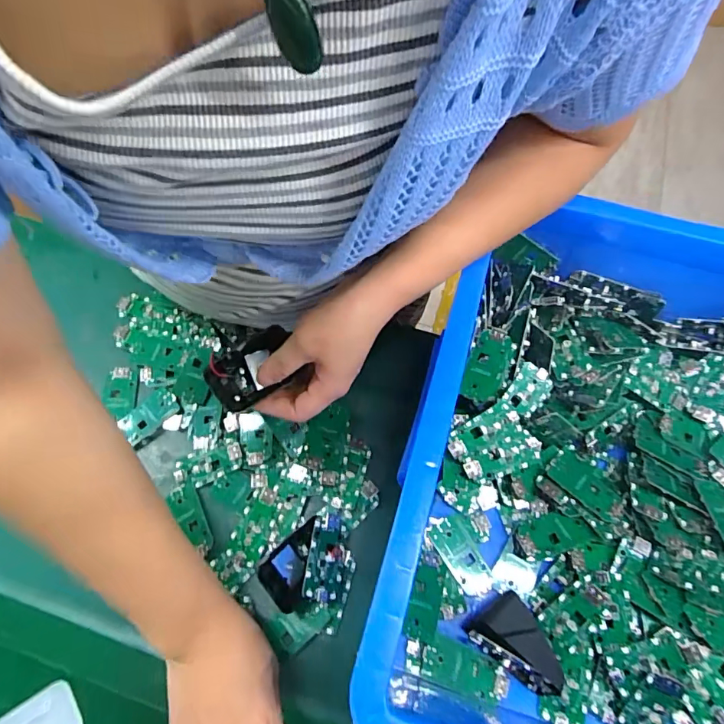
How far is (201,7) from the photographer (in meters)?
0.156

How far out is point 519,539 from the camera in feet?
1.274

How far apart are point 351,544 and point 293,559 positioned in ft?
0.172

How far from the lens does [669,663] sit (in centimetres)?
33.9

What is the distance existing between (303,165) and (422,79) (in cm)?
6.1

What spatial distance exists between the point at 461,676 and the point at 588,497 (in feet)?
0.565

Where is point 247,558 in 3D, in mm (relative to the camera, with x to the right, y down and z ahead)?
(-96, 164, 392)

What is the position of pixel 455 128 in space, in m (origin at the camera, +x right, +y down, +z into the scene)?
(0.038, -0.094, 0.190)

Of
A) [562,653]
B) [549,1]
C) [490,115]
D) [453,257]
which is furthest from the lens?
[562,653]

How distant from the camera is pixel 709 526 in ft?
1.245

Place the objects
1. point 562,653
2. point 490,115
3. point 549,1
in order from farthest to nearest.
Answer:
point 562,653
point 490,115
point 549,1

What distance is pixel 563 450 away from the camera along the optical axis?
42.3cm

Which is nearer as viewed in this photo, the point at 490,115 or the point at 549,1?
the point at 549,1

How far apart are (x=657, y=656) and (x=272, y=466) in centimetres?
32.9

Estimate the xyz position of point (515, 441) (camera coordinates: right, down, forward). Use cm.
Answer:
(13.2, 6.9, 40.3)

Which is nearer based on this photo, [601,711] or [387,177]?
[387,177]

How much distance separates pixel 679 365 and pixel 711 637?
0.229 m

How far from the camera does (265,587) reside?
38.3 cm

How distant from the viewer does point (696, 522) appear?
1.251 ft

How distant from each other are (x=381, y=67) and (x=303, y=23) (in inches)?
1.60

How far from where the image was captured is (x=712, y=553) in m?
0.370

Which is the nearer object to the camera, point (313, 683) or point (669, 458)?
point (313, 683)

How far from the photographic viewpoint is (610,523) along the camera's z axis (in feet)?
1.256
